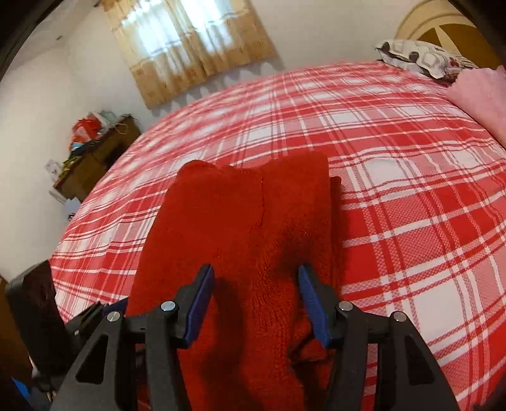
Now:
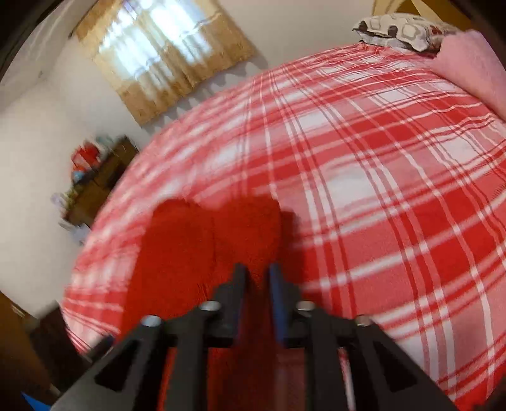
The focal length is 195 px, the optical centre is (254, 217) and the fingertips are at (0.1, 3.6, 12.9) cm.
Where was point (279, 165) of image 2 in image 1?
[318, 147]
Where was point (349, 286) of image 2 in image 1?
[393, 239]
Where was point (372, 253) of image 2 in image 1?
[408, 216]
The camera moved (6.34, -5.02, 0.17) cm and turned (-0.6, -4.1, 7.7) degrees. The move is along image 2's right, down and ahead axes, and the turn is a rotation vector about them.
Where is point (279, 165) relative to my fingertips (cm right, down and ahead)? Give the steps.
Same point in image 1: (318, 147)
Lens distortion: too large to triangulate
Estimated depth ≈ 24.9 cm
Right of the camera ≈ 3.2 cm
Down from the camera ≈ -6.9 cm
From the fingertips = (right, down, depth) - fingertips = (3.2, -6.9, 24.9) - (0.1, 3.6, 12.9) = (3.1, -10.5, 12.0) cm
Is that point where the fingertips would close? no
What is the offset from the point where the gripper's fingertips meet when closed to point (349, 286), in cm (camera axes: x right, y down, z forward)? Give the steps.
Same point in image 1: (393, 239)
Lens distortion: too large to triangulate
Estimated depth ≈ 12.6 cm
Right of the camera ≈ 7.0 cm
Down from the camera ≈ 5.1 cm
From the fingertips = (right, down, depth) - fingertips = (7.0, 5.1, 12.6) - (0.1, 3.6, 12.9) = (6.9, 1.5, -0.3) cm
Is that point where the fingertips would close? no
